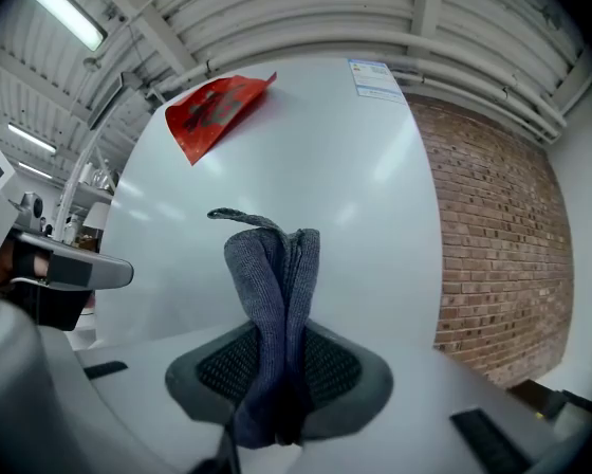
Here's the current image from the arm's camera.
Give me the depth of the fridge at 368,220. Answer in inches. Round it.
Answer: 5
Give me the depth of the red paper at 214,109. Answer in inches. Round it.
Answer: 7
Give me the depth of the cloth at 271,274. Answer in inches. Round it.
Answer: 4
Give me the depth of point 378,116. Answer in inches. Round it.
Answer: 6
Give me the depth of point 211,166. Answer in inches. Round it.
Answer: 6
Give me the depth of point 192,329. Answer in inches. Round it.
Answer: 5
